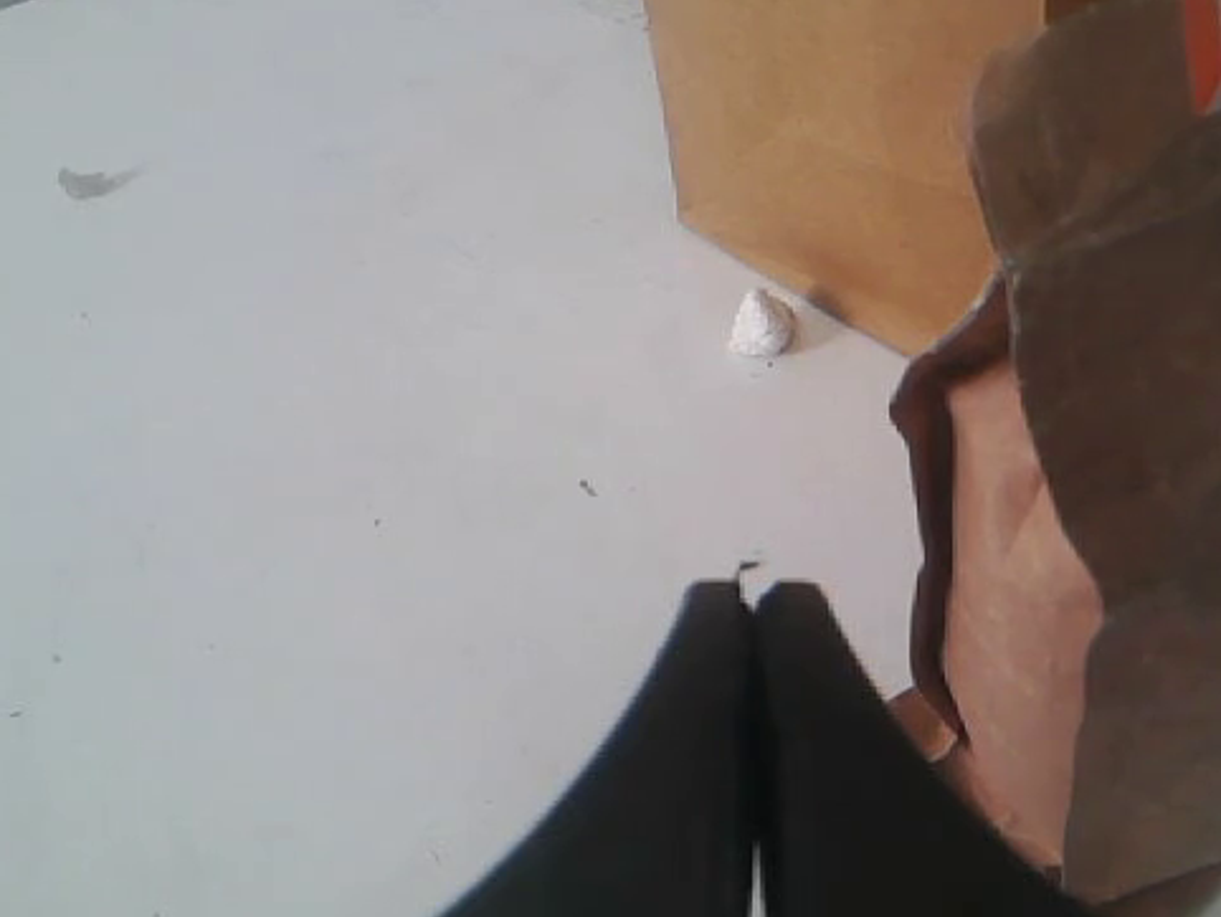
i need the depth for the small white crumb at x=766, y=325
0.350 metres
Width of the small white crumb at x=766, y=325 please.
0.017 metres
